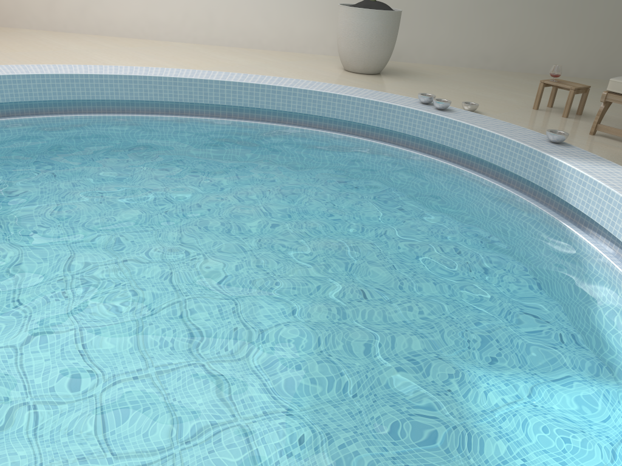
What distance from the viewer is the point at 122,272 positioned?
91.0 inches

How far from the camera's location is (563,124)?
4.40 meters

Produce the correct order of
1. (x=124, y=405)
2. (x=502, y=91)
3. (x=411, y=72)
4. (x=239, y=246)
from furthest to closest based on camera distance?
(x=411, y=72)
(x=502, y=91)
(x=239, y=246)
(x=124, y=405)

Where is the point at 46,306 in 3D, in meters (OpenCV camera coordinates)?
(-1.01, 0.28, 2.05)

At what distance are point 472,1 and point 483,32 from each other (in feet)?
1.28

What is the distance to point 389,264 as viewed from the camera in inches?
101

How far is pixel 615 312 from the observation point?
2365mm

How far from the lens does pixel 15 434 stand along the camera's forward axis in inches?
59.6

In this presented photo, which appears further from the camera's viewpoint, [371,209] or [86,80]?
[86,80]

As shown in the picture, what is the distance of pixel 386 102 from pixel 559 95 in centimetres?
242

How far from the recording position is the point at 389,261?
2.60 m

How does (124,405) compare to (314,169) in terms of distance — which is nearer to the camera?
(124,405)

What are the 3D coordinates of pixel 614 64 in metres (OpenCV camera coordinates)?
(3.79, -2.12, 6.74)

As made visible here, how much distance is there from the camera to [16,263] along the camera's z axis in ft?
7.56

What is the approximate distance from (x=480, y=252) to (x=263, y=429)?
5.31ft

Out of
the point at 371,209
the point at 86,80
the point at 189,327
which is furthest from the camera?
the point at 86,80

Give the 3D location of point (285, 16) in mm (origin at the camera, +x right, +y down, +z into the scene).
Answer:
(-301, -2593, 6432)

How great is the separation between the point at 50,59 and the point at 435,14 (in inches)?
169

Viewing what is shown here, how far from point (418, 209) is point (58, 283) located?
6.51 ft

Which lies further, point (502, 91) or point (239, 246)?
point (502, 91)

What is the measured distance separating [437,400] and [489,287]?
85cm

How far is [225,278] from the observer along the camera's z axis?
2340 mm

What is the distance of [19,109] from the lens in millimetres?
4180
